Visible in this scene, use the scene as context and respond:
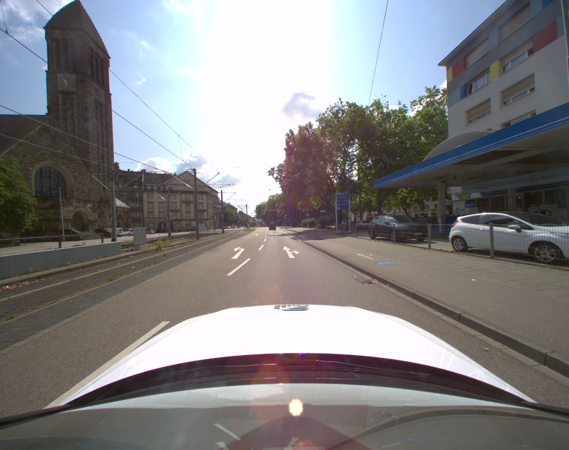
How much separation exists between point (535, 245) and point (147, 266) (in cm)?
1212

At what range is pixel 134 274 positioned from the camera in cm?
679

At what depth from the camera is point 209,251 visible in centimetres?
1184

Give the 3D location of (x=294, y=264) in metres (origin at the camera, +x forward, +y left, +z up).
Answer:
(7.93, -0.24, -1.50)

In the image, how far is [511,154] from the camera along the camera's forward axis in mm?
12014

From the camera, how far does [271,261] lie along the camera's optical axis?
8.73 meters

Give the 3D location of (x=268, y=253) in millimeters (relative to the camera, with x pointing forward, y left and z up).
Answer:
(11042, 1039, -1494)

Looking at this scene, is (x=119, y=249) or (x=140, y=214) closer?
(x=119, y=249)

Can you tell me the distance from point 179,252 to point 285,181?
2824 centimetres

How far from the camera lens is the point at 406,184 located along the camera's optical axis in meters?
19.2

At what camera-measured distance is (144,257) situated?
10.6 m

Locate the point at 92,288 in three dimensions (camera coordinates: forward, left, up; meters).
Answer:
(5.33, 4.90, -1.60)

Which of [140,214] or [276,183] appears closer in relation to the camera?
[276,183]

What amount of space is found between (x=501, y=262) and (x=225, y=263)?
8.71 m

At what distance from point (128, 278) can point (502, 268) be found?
1009 cm

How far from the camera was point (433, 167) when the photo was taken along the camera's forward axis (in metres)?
12.7

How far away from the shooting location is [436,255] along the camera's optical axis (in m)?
7.59

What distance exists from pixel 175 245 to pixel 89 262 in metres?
7.43

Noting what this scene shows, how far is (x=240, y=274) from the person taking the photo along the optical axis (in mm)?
6436

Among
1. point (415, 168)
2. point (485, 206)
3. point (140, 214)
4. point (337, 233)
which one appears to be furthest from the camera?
point (140, 214)

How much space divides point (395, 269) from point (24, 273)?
11.1 meters

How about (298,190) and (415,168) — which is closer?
(415,168)

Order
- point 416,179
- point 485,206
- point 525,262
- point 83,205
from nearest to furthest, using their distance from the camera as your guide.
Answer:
1. point 525,262
2. point 416,179
3. point 485,206
4. point 83,205
